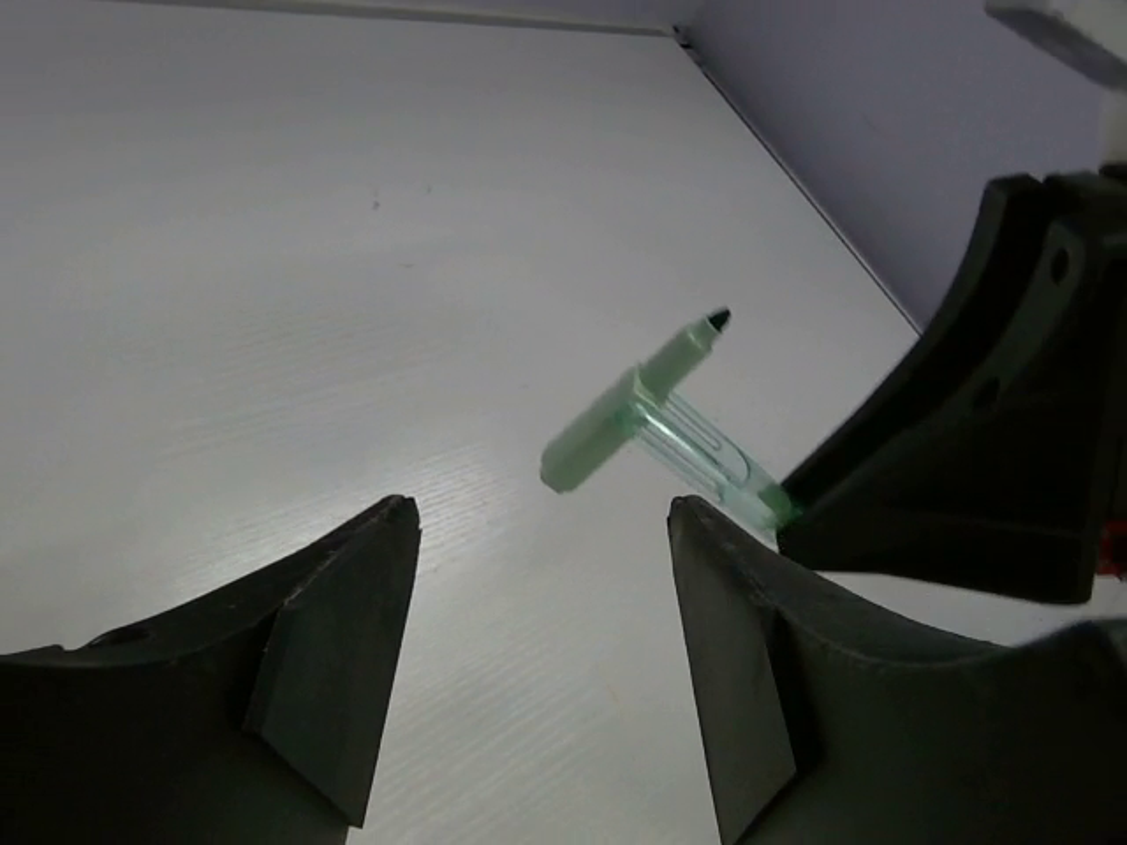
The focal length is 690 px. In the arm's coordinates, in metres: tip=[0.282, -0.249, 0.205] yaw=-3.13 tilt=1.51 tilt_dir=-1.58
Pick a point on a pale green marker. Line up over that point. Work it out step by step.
Pale green marker: pixel (640, 405)
Spot straight below the gripper: (379, 712)
Offset right in the image ≈ 0.034 m
Offset up in the image ≈ 0.048 m
Image right, in the arm's axes = (cos(yaw), sin(yaw)) = (cos(-3.13), sin(-3.13)) = (-1.000, -0.012)
Image up, in the arm's axes = (-sin(yaw), cos(yaw)) = (0.012, -1.000)
Move = offset right × image right + offset up × image up = 0.034 × (-1.000, -0.012) + 0.048 × (0.012, -1.000) = (-0.033, -0.048) m
New position = tip + move = (0.282, -0.249) + (-0.033, -0.048) = (0.249, -0.297) m
Distance to move = √((-0.033)² + (-0.048)²) = 0.058 m
Lined up before the move (within 0.02 m)? 0.058 ≥ 0.02, so no
